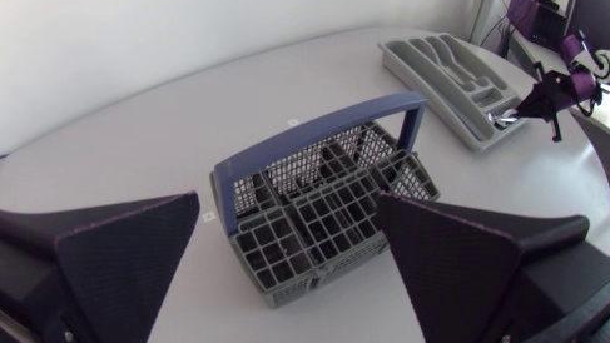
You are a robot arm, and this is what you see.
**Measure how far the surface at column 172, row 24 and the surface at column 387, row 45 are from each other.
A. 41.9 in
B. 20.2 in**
B

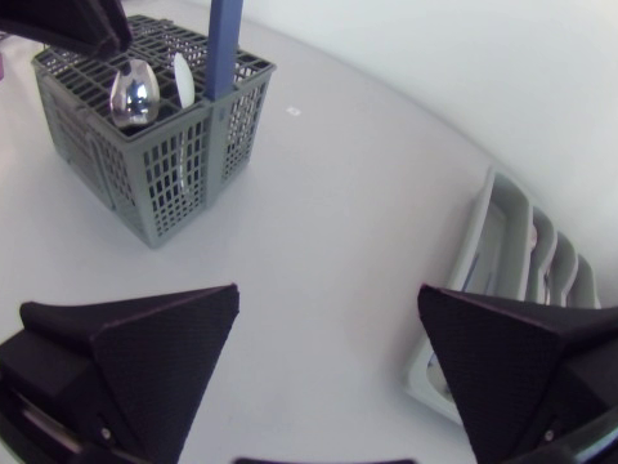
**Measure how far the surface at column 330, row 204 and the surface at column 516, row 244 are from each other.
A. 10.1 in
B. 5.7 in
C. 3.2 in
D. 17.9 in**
A

